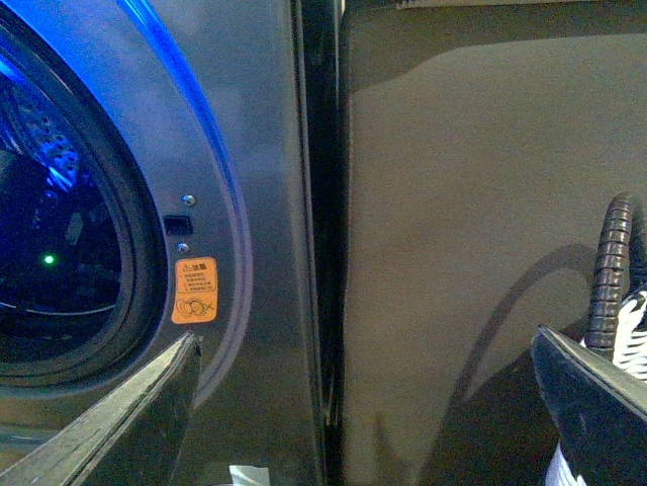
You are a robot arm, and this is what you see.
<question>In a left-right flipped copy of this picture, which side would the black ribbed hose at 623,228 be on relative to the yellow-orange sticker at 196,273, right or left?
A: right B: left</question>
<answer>B: left</answer>
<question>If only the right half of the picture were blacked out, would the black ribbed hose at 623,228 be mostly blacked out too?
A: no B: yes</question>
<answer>B: yes</answer>
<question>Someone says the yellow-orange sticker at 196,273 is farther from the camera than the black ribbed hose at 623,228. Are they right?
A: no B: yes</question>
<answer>B: yes</answer>
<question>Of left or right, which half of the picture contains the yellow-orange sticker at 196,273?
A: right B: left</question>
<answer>B: left</answer>
